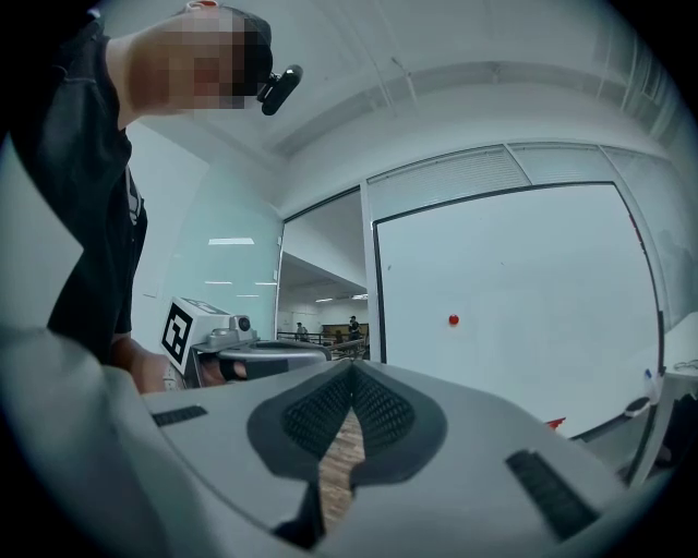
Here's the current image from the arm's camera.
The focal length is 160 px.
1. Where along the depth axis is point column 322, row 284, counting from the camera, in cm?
About 342.9 centimetres.
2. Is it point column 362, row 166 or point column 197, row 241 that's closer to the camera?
Point column 197, row 241.
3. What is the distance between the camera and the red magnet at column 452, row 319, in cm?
About 46.0 centimetres.
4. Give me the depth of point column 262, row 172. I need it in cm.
About 173.2 centimetres.
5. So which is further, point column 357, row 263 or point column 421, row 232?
Point column 357, row 263.
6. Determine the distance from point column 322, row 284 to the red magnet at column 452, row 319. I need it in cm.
About 310.4 centimetres.
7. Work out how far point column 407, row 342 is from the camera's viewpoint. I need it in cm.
About 51.3 centimetres.
